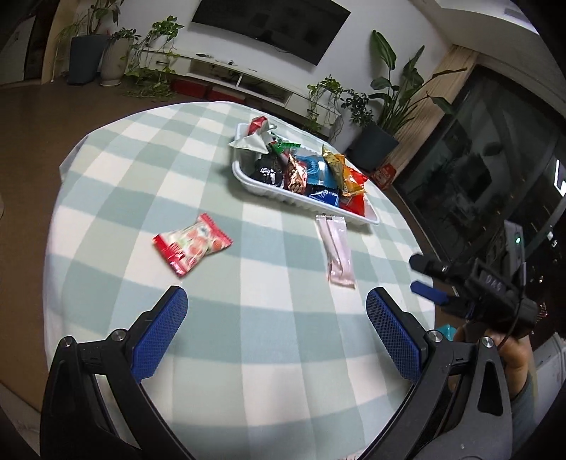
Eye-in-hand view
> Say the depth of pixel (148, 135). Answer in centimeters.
Estimated at 29.1 cm.
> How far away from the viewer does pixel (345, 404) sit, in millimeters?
It's about 151 mm away.
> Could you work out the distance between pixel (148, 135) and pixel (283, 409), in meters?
Straight line: 0.401 m.
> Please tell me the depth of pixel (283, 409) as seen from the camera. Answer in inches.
Pixel (283, 409) sits about 5.2 in away.
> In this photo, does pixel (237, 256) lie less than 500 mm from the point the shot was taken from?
Yes
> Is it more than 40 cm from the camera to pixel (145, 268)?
No
